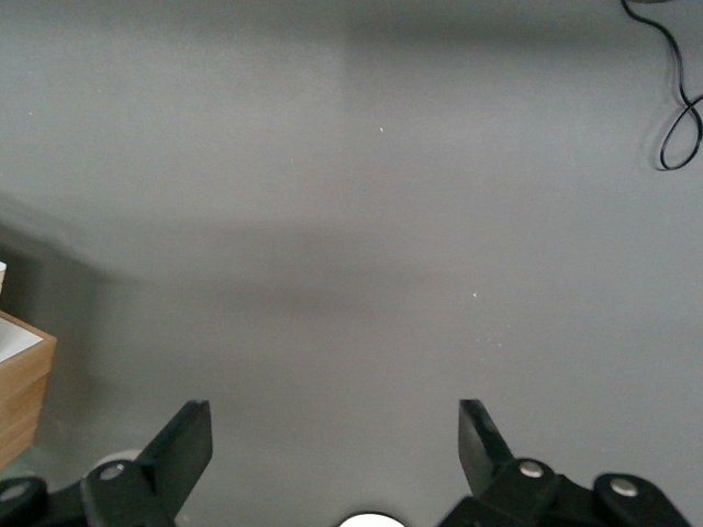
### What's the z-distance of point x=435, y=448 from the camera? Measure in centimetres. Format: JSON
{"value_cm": 67.7}

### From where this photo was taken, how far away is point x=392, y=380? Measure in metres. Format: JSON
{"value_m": 0.652}

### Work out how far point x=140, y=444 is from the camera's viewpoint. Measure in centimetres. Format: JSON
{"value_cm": 76.7}

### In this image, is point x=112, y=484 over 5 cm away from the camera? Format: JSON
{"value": true}

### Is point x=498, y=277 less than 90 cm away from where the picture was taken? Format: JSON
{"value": true}

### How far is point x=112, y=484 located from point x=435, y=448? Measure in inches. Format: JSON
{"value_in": 25.6}

